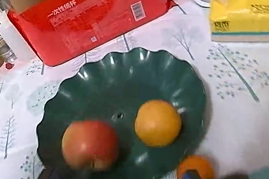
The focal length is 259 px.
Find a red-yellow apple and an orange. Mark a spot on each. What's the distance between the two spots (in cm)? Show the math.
Red-yellow apple: at (90, 143), depth ≈ 28.0 cm
Orange: at (158, 122), depth ≈ 28.0 cm
Offset in the image plane ≈ 7.7 cm
Depth offset = 28.0 − 28.0 = 0.0 cm
Straight-line distance = √(offset in the image plane² + depth offset²) = √(7.7² + 0.0²) = 7.7 cm
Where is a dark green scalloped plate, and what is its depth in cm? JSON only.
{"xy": [118, 78], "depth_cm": 40.8}
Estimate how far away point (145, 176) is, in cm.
27.6
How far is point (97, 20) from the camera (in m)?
0.453
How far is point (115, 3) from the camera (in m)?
0.437
